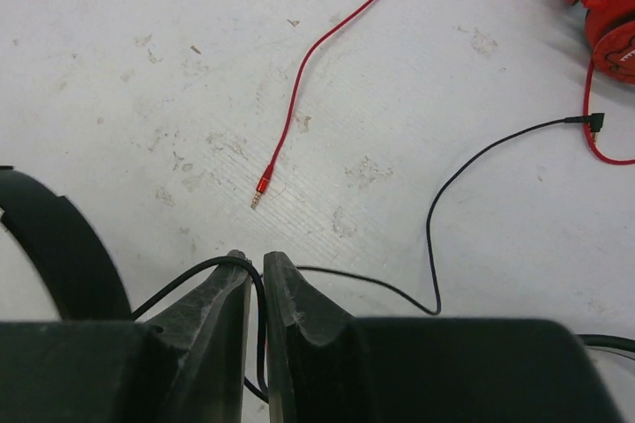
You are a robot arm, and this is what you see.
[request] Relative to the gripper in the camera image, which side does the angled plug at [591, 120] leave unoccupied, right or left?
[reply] left
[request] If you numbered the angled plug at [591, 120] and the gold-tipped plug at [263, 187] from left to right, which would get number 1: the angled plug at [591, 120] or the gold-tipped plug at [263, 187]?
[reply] the gold-tipped plug
